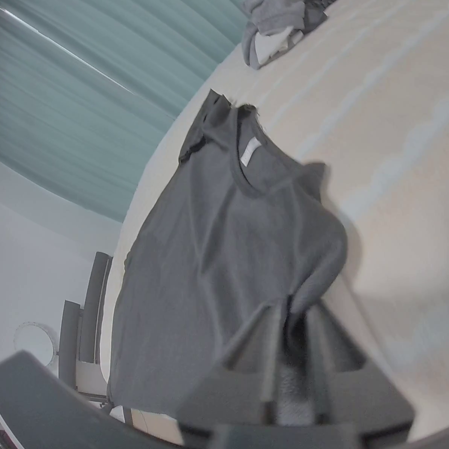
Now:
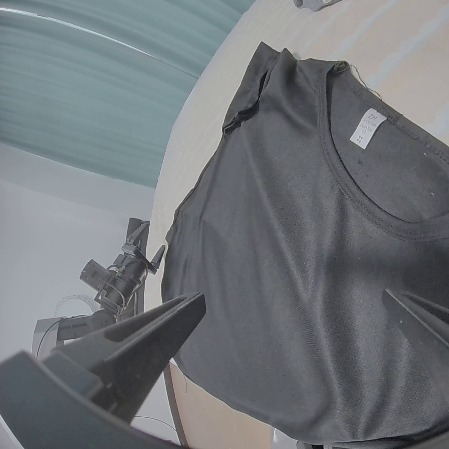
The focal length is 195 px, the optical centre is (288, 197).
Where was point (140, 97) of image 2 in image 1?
[120, 131]
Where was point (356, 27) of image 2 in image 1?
[271, 78]
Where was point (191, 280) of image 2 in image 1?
[136, 290]
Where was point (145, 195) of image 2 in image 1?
[113, 229]
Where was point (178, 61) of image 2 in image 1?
[159, 102]
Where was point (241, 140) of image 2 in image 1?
[189, 167]
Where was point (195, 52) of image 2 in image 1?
[174, 95]
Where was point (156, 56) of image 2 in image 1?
[138, 94]
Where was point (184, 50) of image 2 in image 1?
[165, 91]
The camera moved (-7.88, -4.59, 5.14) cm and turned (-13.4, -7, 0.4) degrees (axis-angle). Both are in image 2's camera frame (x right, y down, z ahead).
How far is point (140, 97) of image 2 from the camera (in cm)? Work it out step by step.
Match in image 1: (120, 131)
Lens distortion: too large to triangulate
Estimated depth ≈ 134.2 cm
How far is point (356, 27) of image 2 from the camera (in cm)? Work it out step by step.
Match in image 1: (271, 78)
Lens distortion: too large to triangulate
Estimated depth ≈ 18.1 cm
